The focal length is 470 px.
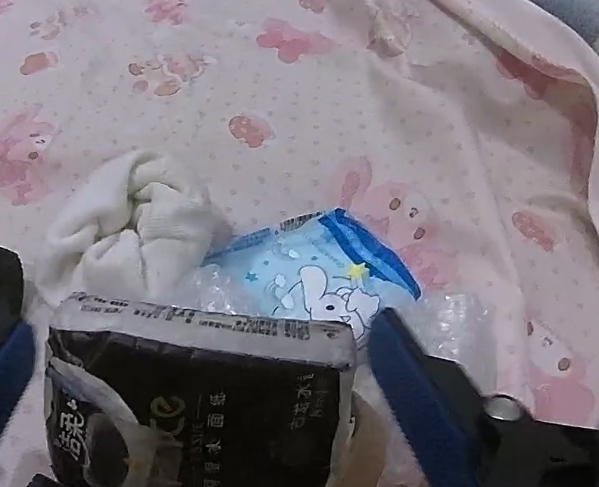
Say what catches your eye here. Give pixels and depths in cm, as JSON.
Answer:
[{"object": "black packet", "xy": [197, 423], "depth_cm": 9.7}]

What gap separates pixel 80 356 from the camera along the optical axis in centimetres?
9.3

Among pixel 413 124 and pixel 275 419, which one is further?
pixel 413 124

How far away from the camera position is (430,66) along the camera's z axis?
266mm

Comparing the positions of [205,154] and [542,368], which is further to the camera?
[205,154]

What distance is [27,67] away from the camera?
0.269m

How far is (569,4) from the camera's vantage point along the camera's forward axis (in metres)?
0.236

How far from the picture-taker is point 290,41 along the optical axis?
30.4cm

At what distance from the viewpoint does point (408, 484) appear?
0.138m

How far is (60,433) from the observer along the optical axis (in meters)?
0.097

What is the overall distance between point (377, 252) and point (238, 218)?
0.063 metres

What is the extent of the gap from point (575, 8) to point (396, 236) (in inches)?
7.88

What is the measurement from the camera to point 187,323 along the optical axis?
0.102 meters

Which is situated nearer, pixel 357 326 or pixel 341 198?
pixel 357 326

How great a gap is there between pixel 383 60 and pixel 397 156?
8.1 cm

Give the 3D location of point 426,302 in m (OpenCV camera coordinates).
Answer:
(0.045, 0.021, 0.159)

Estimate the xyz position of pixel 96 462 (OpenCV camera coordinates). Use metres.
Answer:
(-0.045, 0.055, 0.096)

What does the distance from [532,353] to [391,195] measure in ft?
0.323
